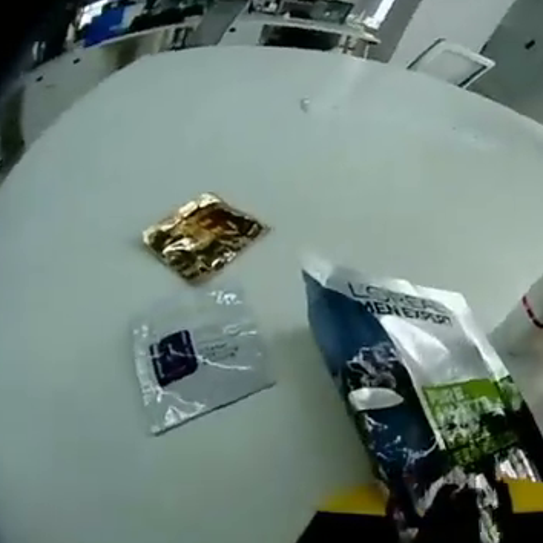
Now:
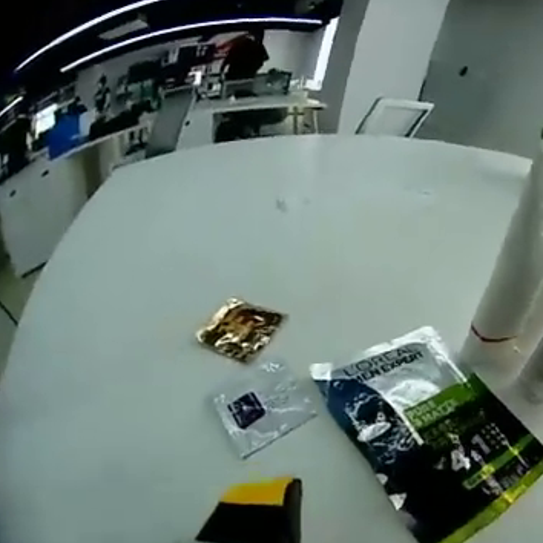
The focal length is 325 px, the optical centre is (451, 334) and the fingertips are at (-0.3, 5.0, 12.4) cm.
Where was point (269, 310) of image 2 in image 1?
[248, 217]
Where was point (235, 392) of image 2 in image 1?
[165, 326]
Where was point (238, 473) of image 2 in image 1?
[144, 455]
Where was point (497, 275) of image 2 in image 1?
out of view
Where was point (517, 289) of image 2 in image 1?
out of view
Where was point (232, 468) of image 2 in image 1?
[137, 446]
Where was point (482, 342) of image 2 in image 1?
[533, 326]
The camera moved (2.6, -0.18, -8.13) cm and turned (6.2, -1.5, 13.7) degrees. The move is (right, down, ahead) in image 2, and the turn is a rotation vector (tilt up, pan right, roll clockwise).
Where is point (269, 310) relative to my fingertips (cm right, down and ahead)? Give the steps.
Match in image 1: (248, 217)
Lens distortion: too large to triangulate
Estimated depth ≈ 26.0 cm
Right of the camera ≈ -16.5 cm
Down from the camera ≈ -2.2 cm
Offset = (right, down, depth) - fingertips = (-16.5, -2.2, 26.0) - (-0.3, 5.0, 12.4) = (-16.2, -7.2, 13.6) cm
If I closed now, would that point be between the fingertips? no
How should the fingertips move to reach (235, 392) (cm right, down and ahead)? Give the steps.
Match in image 1: (165, 326)
Lens distortion: too large to triangulate
Estimated depth ≈ 19.4 cm
Right of the camera ≈ -15.6 cm
Down from the camera ≈ 4.2 cm
Offset = (right, down, depth) - fingertips = (-15.6, 4.2, 19.4) - (-0.3, 5.0, 12.4) = (-15.3, -0.8, 7.0) cm
If I closed now, would that point be between the fingertips? no
